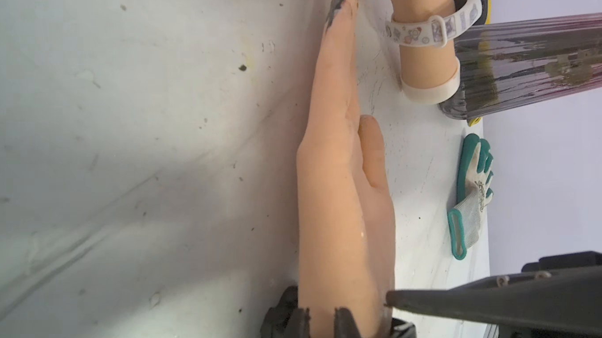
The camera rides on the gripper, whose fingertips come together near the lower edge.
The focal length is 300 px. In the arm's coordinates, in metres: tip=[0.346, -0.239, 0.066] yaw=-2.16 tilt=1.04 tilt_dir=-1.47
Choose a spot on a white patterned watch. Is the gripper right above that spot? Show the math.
White patterned watch: at (431, 32)
Where the gripper would land: (230, 294)
Offset right in the picture ≈ 0.115 m
Offset up in the picture ≈ 0.139 m
Picture right, in the arm's axes = (cos(yaw), sin(yaw)) = (cos(-2.16), sin(-2.16)) = (-0.556, -0.831)
Picture up, in the arm's axes = (-sin(yaw), cos(yaw)) = (0.831, -0.556)
Move = offset right · picture right + offset up · picture up = 0.115 · (-0.556, -0.831) + 0.139 · (0.831, -0.556) = (0.052, -0.173) m
Goal = tip + move = (0.346, -0.239) + (0.052, -0.173) = (0.398, -0.412) m
Length of the move = √(0.052² + (-0.173)²) = 0.181 m
Lined up (within 0.02 m)? 0.181 ≥ 0.02, so no
